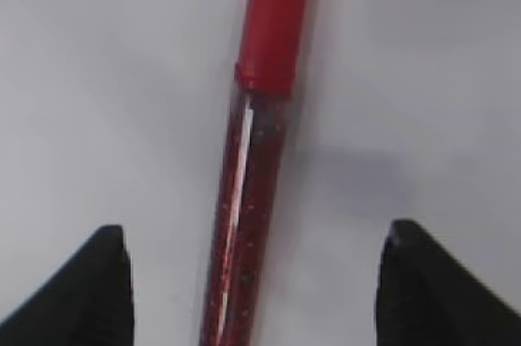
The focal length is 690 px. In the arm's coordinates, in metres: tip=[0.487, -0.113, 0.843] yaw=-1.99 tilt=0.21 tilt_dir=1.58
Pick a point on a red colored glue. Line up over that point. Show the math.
Red colored glue: at (269, 56)
Spot straight below the gripper: (284, 115)
Gap right in the image ≈ -0.003 m
Gap up in the image ≈ 0.015 m
Image right, in the arm's axes = (cos(yaw), sin(yaw)) = (cos(-1.99), sin(-1.99)) = (-0.407, -0.913)
Image up, in the arm's axes = (-sin(yaw), cos(yaw)) = (0.913, -0.407)
Move = gap right * image right + gap up * image up = -0.003 * (-0.407, -0.913) + 0.015 * (0.913, -0.407) = (0.015, -0.003) m
Target = tip + move = (0.487, -0.113) + (0.015, -0.003) = (0.502, -0.116) m
Length of the move = sqrt(0.015^2 + (-0.003)^2) = 0.015 m
Lined up before moving (within 0.02 m)? 0.015 < 0.02, so yes
